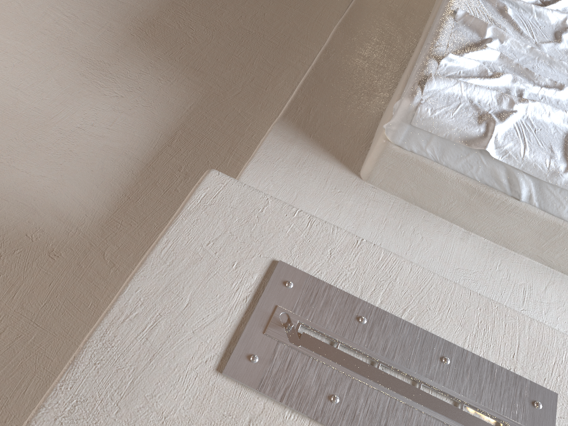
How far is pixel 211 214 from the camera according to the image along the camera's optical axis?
123cm

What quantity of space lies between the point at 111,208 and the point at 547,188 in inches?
59.5

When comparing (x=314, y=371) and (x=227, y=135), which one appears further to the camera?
(x=227, y=135)

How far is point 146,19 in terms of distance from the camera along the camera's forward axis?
2463mm

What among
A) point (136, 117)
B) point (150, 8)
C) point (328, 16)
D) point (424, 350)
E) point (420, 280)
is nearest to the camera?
point (424, 350)

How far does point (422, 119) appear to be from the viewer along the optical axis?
5.10 feet

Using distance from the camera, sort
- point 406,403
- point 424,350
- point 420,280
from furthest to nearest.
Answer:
point 420,280 → point 424,350 → point 406,403

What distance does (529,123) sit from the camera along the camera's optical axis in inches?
62.2

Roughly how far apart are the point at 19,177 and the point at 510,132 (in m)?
1.73

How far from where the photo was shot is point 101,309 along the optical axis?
1626 mm

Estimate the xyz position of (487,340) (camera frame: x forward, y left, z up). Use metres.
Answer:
(1.18, -0.49, -0.31)

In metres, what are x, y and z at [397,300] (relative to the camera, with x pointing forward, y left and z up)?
(1.19, -0.28, -0.22)

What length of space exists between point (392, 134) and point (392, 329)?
753 mm

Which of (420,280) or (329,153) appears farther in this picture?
(329,153)

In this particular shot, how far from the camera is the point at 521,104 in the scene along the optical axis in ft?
5.20

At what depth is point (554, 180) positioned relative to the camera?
1518 mm

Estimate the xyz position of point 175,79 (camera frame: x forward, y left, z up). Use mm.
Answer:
(2272, 501, 612)

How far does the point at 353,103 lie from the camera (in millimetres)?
2107

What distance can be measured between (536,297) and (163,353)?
4.42ft

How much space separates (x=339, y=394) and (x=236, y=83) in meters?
1.67

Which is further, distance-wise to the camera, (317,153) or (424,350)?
(317,153)

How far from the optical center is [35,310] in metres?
1.59

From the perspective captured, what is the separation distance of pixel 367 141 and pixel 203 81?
0.84m
